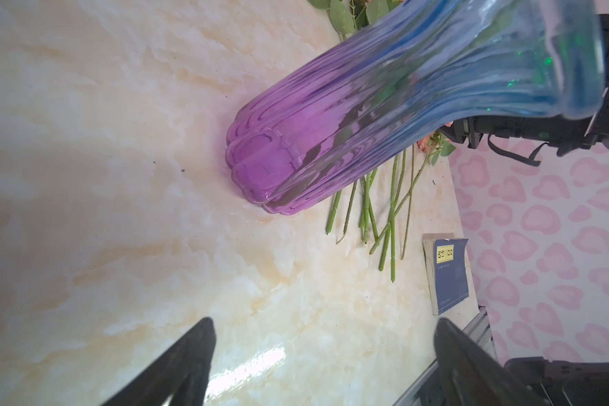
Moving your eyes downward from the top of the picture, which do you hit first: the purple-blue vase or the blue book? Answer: The purple-blue vase.
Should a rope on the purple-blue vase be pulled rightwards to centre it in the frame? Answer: No.
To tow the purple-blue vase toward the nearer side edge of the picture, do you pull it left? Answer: No.
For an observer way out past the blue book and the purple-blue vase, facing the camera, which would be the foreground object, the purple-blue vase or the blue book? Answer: The blue book.
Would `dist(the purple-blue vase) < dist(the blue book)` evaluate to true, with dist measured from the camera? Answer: Yes.
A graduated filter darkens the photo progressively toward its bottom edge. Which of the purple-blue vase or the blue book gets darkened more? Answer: The blue book.
